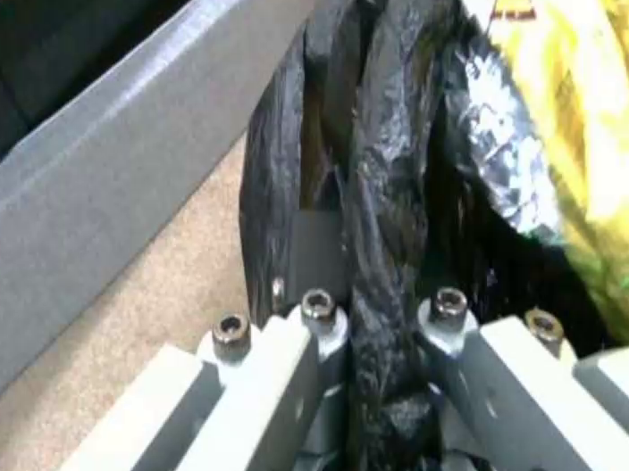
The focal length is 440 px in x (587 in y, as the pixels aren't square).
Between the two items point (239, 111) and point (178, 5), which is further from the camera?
point (239, 111)

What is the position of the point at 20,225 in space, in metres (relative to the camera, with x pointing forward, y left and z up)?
(0.447, 0.304, 0.008)

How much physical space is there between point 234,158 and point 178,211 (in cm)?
10.5

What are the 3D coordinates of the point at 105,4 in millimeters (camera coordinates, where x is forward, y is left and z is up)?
(466, 229, 191)

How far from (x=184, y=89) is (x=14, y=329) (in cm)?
28.4

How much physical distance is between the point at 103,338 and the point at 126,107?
8.49 inches

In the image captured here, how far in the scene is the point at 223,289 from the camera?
56.0 centimetres

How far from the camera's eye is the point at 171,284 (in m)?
0.57

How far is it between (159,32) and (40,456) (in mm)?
385

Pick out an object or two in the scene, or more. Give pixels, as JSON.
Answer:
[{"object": "glossy snack wrapper", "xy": [601, 78]}]

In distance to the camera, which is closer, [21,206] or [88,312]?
[21,206]

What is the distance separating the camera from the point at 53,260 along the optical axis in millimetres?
493

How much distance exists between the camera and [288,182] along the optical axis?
5.16 inches

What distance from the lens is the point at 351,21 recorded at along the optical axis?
126 millimetres

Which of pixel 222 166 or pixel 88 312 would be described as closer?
pixel 88 312

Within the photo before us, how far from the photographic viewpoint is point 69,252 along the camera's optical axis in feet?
1.66

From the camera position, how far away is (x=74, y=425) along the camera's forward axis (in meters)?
0.49

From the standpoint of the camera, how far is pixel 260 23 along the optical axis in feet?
2.07
